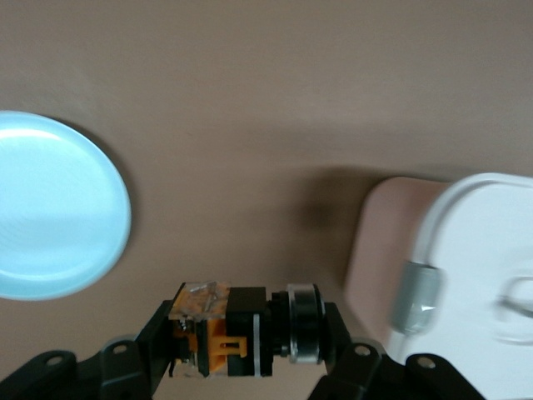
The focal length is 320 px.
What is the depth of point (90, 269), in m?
0.347
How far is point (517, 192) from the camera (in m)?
0.282
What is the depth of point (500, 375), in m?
0.338
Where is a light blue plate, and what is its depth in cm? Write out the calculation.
Location: (65, 212)
Endpoints: (65, 126), (65, 295)
Size in pixels = 295 − 126 = 169 px
Real size ≈ 17.7 cm
Depth = focal length × real size ÷ size in pixels = 320 × 17.7 ÷ 169 = 33.5 cm
